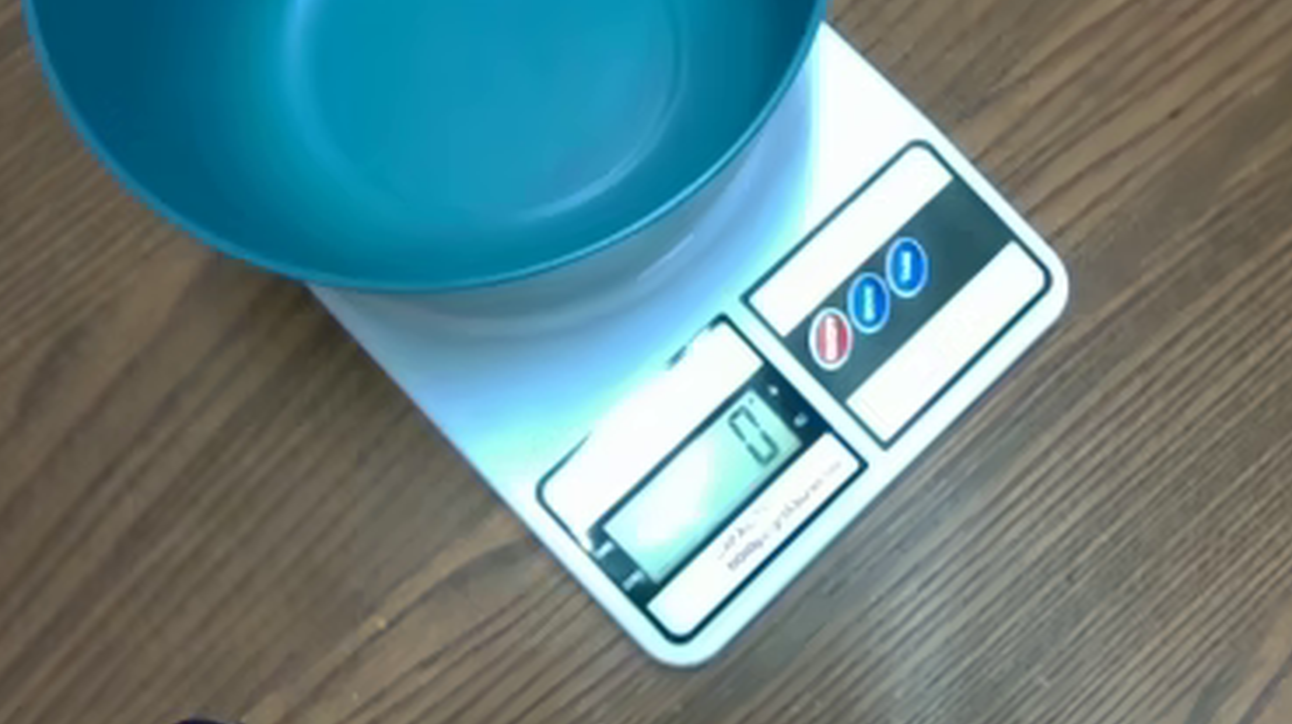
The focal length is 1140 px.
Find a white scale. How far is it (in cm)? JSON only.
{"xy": [684, 414], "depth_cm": 29.6}
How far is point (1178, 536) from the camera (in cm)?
31.4
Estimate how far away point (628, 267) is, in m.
0.291
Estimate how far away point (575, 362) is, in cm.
29.6
